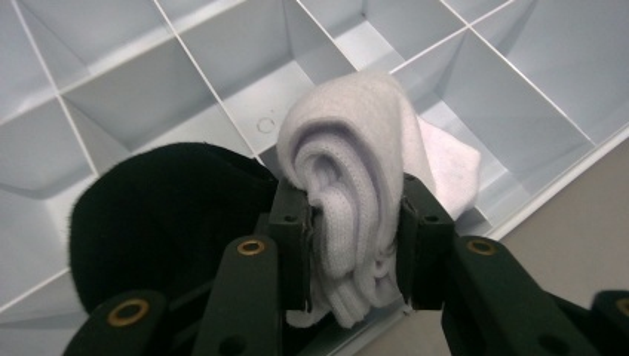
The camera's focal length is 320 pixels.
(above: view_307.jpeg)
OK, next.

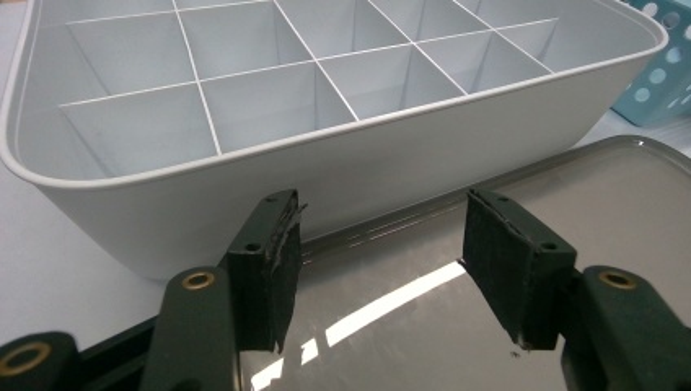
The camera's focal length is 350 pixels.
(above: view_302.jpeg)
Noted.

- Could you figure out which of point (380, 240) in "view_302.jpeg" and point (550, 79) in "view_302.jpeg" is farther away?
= point (380, 240) in "view_302.jpeg"
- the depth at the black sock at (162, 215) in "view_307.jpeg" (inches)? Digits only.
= 4.5
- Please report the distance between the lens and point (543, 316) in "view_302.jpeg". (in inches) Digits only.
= 2.9
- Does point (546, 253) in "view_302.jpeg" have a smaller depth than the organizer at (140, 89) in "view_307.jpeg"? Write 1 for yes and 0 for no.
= 1
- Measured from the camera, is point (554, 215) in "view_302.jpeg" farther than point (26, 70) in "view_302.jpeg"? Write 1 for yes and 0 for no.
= 1
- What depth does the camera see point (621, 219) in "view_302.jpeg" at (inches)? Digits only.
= 8.0
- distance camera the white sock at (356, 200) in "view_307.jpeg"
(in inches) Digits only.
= 3.3
